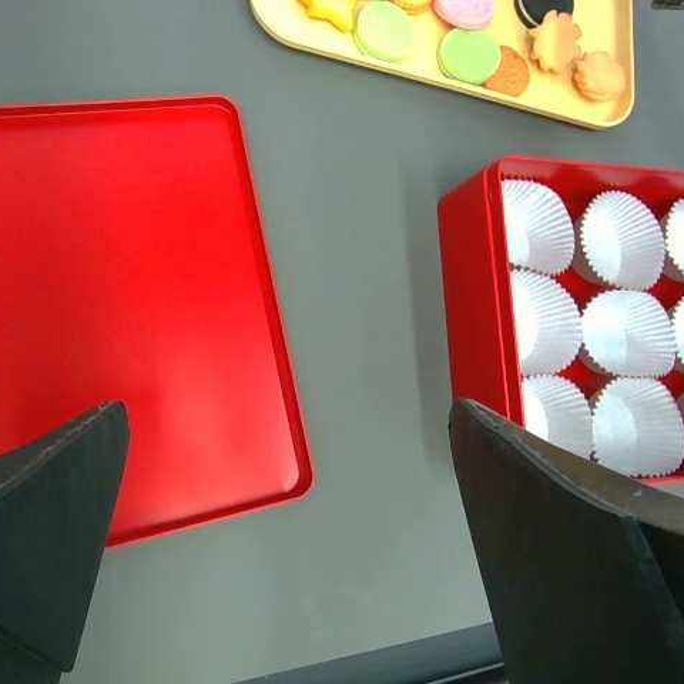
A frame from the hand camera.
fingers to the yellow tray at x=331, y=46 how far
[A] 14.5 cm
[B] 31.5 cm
[B] 31.5 cm
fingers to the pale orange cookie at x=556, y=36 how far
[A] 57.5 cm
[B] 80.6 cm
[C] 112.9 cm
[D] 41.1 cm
[D] 41.1 cm
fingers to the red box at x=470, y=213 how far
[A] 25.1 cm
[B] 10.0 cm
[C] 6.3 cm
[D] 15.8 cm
[A] 25.1 cm
